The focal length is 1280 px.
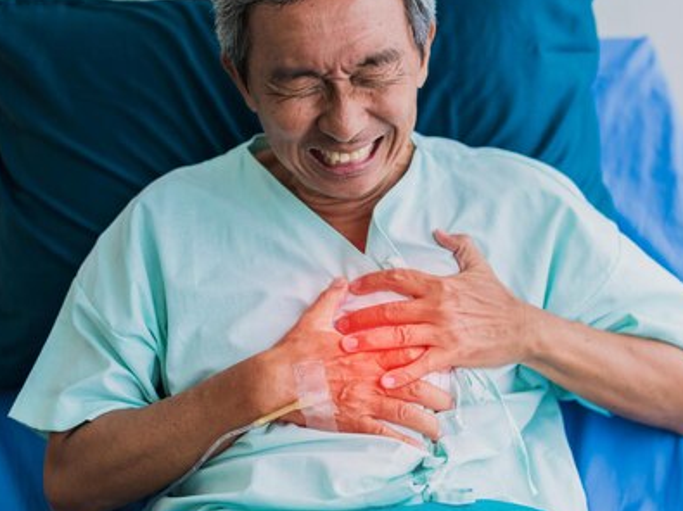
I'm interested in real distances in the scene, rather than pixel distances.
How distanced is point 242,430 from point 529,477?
0.35m

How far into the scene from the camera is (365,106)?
1.46 meters

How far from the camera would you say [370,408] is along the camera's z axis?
1462mm

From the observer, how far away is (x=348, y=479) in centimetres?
140

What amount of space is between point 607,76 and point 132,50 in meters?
0.72

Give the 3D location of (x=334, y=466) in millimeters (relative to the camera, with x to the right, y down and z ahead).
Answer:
(-7, 234, 1411)

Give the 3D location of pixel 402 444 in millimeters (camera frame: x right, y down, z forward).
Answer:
(68, 214, 1439)

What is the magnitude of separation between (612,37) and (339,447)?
3.55ft

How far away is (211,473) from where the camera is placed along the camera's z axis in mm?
1494

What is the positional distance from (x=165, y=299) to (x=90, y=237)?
269 millimetres

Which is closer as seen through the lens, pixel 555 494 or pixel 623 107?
pixel 555 494

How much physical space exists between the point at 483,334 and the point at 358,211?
25 centimetres

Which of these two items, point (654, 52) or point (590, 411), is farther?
point (654, 52)

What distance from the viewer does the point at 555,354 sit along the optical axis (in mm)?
1489

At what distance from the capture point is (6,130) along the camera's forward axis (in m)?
1.87

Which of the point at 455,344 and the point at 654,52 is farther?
the point at 654,52

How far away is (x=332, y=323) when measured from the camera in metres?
1.50

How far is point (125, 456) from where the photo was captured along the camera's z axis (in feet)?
4.86

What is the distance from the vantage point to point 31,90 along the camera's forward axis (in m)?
1.84

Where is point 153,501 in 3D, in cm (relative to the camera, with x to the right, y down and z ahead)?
(-23, 30, 156)

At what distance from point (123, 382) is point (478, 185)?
19.7 inches
